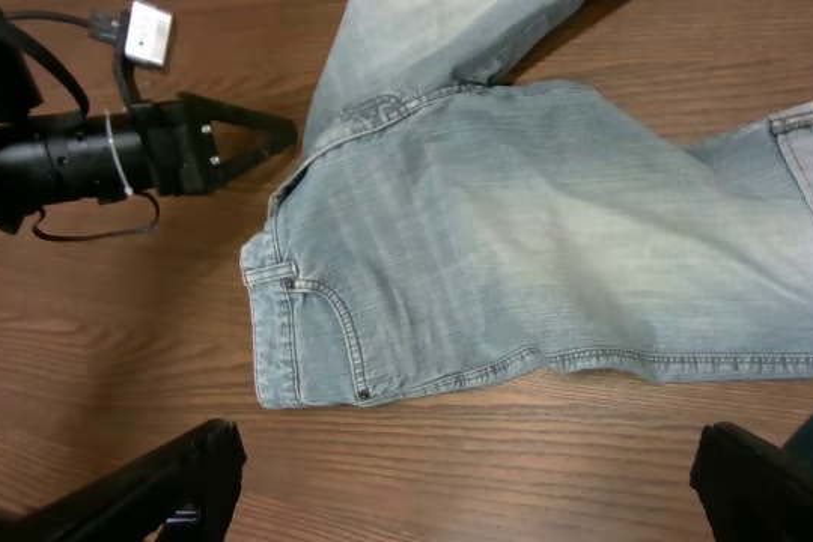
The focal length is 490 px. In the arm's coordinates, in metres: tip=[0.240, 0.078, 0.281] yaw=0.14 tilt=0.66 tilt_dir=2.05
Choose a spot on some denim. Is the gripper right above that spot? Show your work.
Denim: at (500, 240)
Spot straight below the gripper: (564, 384)
Gap right in the picture ~ -0.048 m
Gap up in the picture ~ 0.113 m
Picture right, in the arm's axes = (cos(yaw), sin(yaw)) = (cos(0.14), sin(0.14)) = (0.990, 0.140)
Picture up, in the arm's axes = (-sin(yaw), cos(yaw)) = (-0.140, 0.990)
Move = gap right * picture right + gap up * picture up = -0.048 * (0.990, 0.140) + 0.113 * (-0.140, 0.990) = (-0.063, 0.105) m
New position = tip + move = (0.240, 0.078) + (-0.063, 0.105) = (0.177, 0.183) m
Length of the move = sqrt((-0.063)**2 + 0.105**2) = 0.122 m
Lined up (within 0.02 m)? 0.122 >= 0.02, so no
